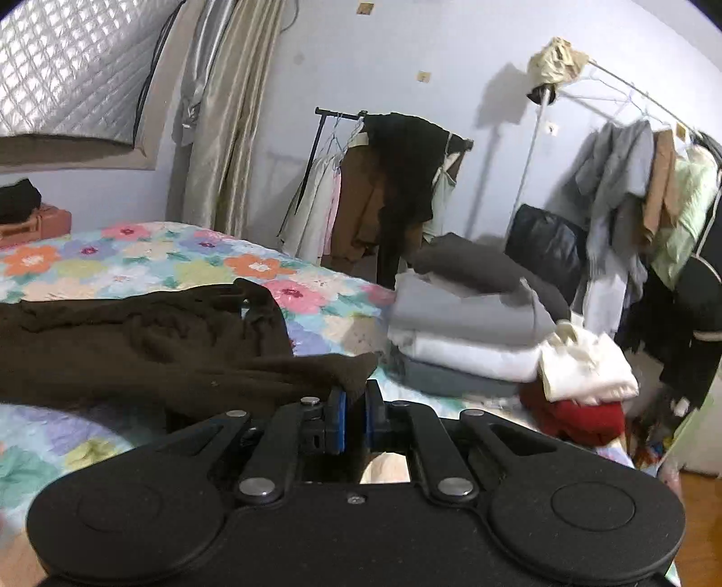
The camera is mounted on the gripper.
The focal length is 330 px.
closer one? pixel (380, 198) / pixel (186, 575)
Pixel (186, 575)

hey which is further back, pixel (405, 438) or pixel (212, 81)
Pixel (212, 81)

If you measured straight from pixel (212, 81) to pixel (486, 453) with a ruler, what would you get?
155.6 cm

